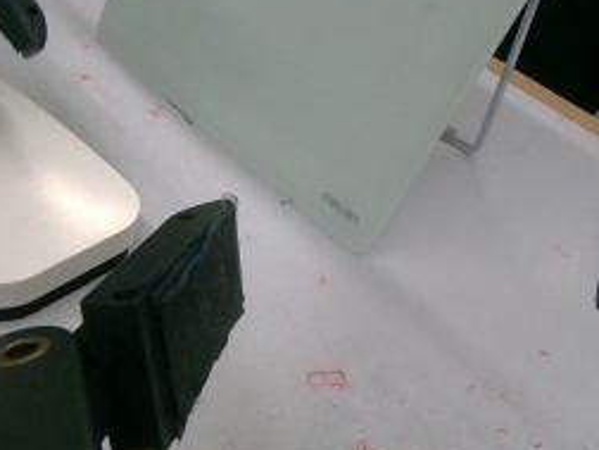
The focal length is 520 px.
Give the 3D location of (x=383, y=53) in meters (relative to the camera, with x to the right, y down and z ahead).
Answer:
(0.037, -0.075, 0.221)

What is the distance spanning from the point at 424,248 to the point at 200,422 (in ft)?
0.440

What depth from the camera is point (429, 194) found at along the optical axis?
289mm

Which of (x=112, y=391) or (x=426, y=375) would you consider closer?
(x=112, y=391)

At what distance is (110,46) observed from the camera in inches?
12.46

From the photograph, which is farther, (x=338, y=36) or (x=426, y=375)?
(x=338, y=36)

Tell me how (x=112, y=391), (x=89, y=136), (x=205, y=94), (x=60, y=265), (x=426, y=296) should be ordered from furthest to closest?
1. (x=205, y=94)
2. (x=89, y=136)
3. (x=426, y=296)
4. (x=60, y=265)
5. (x=112, y=391)

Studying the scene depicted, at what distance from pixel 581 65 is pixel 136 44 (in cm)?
162.2

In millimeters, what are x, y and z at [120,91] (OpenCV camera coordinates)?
(-93, -71, 289)

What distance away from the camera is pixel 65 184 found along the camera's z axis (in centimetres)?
20.0

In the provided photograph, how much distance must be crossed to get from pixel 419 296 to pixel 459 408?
5.4cm

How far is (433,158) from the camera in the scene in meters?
0.317

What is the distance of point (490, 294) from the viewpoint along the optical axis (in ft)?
0.783

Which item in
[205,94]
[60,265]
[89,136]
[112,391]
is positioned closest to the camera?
[112,391]

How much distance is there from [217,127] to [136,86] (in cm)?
5.7

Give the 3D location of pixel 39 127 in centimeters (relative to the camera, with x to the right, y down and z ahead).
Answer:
(-10.0, -3.8, 21.9)

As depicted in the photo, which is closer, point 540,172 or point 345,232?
point 345,232

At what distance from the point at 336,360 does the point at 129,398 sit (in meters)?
0.133

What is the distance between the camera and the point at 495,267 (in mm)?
254

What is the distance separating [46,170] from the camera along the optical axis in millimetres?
203

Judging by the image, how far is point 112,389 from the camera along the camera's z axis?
2.77 inches

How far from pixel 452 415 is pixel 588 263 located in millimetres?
148

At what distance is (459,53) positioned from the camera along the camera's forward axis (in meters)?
0.202
